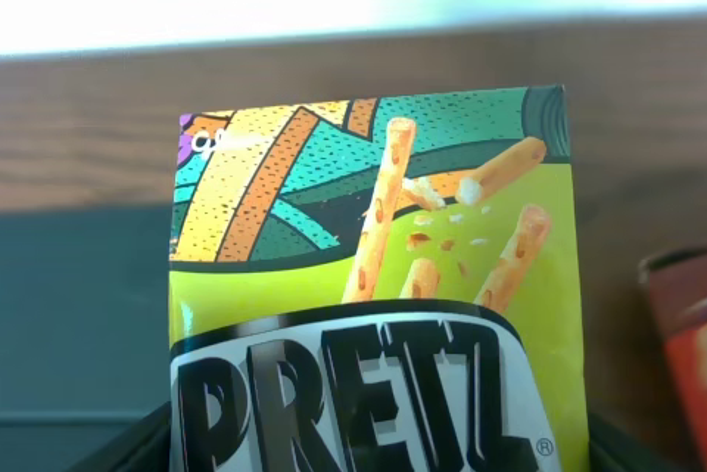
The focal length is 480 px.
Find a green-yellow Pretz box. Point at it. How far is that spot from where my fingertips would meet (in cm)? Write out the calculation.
Where the fingertips would meet: pixel (361, 438), depth ≈ 9.5 cm
Green-yellow Pretz box: pixel (377, 400), depth ≈ 7.4 cm
Forward = object depth − fingertip depth = 7.4 − 9.5 = -2.1 cm
Right of the fingertips ≈ 0.3 cm
Down from the fingertips ≈ -1.4 cm
Straight-line distance = √(forward² + right² + down²) = √((-2.1)² + 0.3² + (-1.4)²) = 2.5 cm
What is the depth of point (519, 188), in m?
0.09
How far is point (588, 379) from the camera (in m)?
0.15
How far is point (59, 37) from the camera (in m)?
0.21
